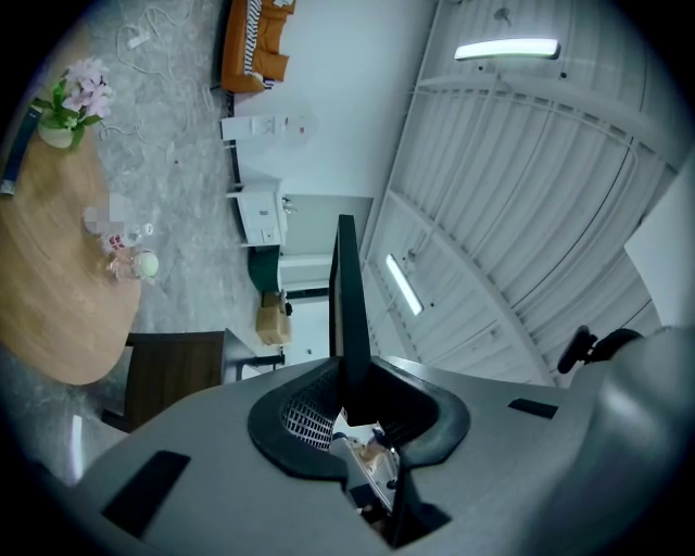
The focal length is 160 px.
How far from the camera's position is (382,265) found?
391.4 cm

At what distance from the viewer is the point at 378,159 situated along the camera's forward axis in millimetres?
2525

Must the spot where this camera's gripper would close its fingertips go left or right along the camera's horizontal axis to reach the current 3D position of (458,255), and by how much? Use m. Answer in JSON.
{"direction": "right", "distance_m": 1.197}

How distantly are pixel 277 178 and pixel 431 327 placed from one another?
3.50 meters

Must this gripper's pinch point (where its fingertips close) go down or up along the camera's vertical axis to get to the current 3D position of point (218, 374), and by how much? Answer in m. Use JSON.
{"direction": "down", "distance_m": 0.304}

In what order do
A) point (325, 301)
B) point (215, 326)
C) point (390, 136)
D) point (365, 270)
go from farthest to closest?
point (325, 301), point (365, 270), point (390, 136), point (215, 326)

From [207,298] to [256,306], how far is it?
195.2cm

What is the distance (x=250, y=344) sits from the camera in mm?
2593

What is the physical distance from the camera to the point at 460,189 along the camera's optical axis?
166.9 cm

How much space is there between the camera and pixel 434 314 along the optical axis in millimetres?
2332

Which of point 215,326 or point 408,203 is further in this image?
point 408,203

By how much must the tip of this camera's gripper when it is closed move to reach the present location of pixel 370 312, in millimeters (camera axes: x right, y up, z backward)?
(548, -1015, -4629)

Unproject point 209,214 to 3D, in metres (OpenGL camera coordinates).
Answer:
(-1.652, 0.713, -1.482)

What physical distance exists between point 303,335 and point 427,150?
573.1cm

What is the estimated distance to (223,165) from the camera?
1657mm

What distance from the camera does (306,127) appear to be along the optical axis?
1747mm

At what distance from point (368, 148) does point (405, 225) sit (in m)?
1.50

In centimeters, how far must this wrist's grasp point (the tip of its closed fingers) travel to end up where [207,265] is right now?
214.5

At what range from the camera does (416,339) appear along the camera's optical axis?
2.80 meters

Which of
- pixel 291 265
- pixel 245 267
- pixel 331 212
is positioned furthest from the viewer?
pixel 291 265

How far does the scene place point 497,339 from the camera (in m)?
1.36

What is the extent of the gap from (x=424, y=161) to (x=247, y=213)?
9.444ft

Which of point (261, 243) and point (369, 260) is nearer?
point (261, 243)

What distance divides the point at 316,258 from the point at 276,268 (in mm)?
1143

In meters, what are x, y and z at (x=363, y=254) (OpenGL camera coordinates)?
(0.298, 0.561, -4.282)

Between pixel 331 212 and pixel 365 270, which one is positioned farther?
pixel 365 270

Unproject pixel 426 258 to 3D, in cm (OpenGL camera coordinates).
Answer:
(116.4, 26.6, -244.2)
